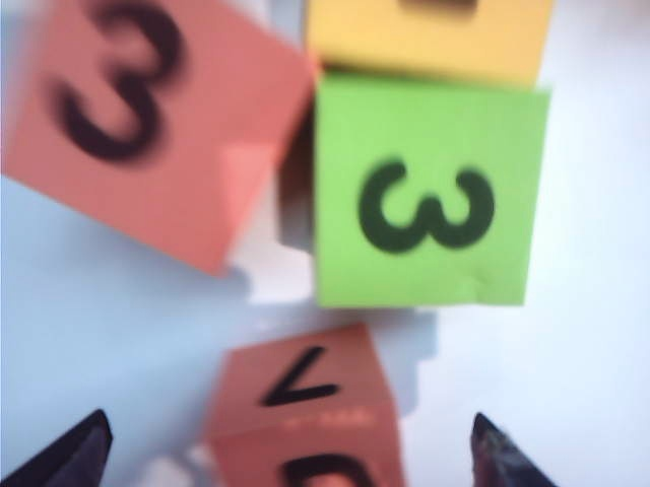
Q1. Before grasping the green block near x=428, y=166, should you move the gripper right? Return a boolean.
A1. True

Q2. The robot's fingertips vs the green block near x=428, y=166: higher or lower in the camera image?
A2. Lower.

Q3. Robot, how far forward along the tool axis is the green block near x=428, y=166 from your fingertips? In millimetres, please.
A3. ~33 mm.

